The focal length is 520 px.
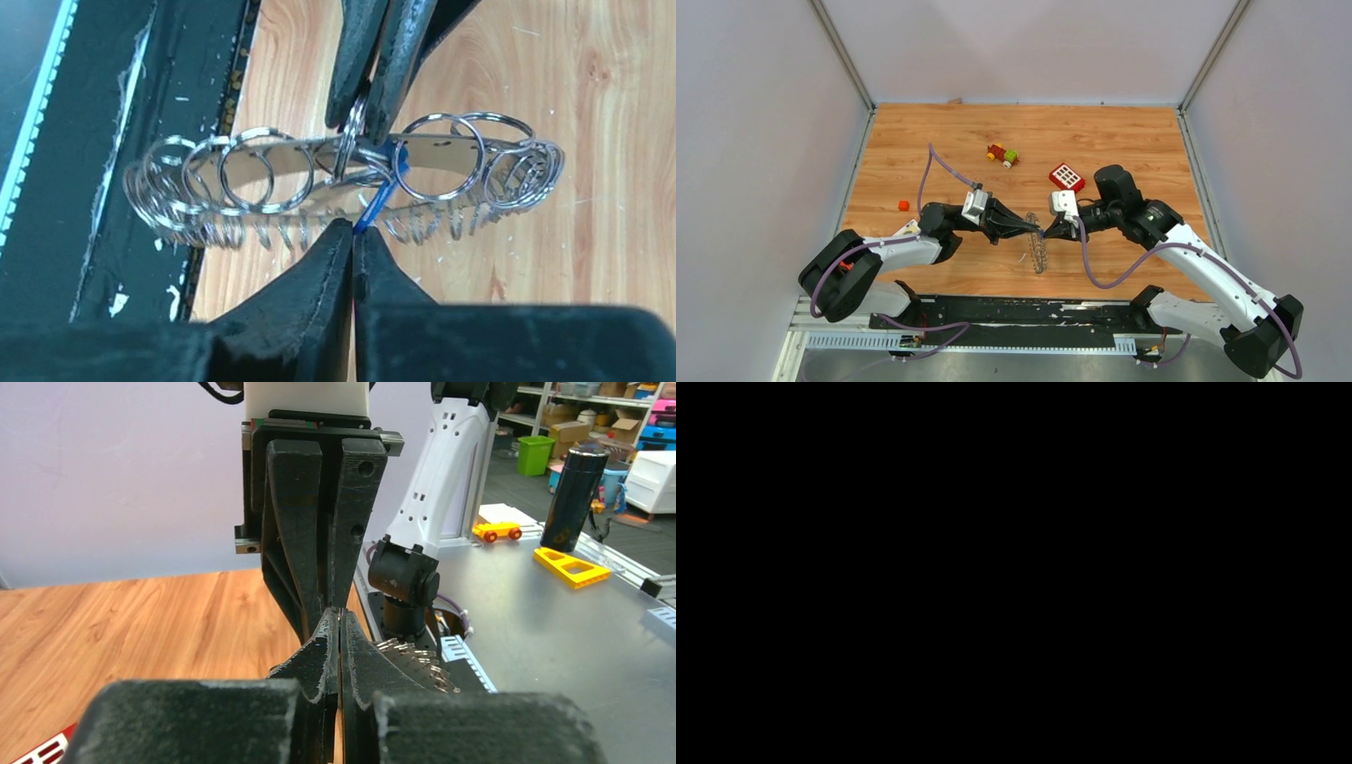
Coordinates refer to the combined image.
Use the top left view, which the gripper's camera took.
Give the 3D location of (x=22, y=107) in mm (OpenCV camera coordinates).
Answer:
(-218, -59, 371)

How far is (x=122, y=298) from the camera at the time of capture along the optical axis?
0.35 metres

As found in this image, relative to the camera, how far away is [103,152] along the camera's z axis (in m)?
0.37

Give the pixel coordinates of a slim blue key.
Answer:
(375, 201)

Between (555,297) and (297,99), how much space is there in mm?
235

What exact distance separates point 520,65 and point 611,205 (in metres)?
0.13

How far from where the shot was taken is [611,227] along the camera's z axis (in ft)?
1.22

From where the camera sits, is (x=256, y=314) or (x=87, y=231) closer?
(x=256, y=314)

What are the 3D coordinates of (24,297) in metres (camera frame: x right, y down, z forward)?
(-0.198, 0.067, 0.343)

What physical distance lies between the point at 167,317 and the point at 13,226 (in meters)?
0.12

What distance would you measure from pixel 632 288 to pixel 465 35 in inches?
8.99

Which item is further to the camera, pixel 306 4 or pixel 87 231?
pixel 306 4

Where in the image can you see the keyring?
[272,175]

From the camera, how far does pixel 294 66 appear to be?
38.9cm

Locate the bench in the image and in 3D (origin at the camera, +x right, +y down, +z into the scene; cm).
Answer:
(655, 67), at (26.1, -10.1, 40.3)

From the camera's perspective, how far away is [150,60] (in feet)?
1.26

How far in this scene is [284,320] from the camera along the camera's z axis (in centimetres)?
8.1

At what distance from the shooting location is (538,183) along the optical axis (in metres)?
0.15

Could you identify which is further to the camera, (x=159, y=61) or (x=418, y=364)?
(x=159, y=61)

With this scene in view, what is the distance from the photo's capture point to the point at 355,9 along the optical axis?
9.7 centimetres
